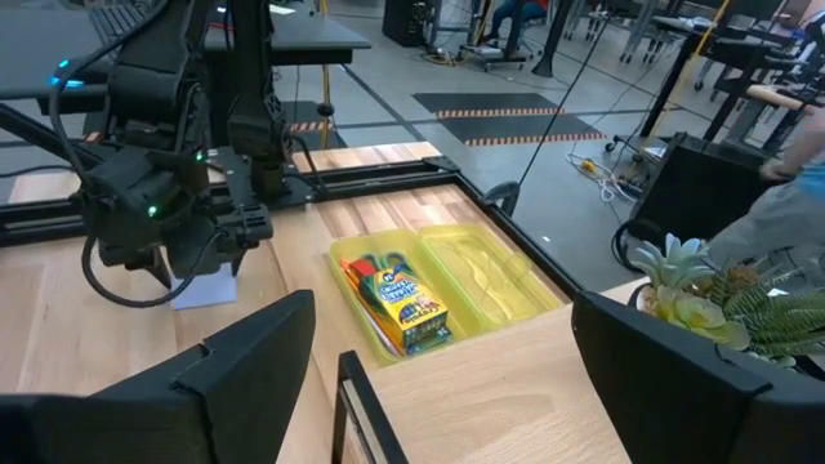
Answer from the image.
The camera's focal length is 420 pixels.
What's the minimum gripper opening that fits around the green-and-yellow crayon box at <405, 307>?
77 mm
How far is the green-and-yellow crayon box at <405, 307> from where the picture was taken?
520 mm
